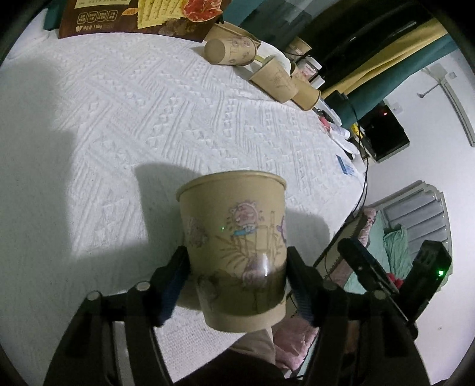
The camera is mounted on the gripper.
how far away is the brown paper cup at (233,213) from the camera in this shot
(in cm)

8.5 cm

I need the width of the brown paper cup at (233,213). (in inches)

2.1 in

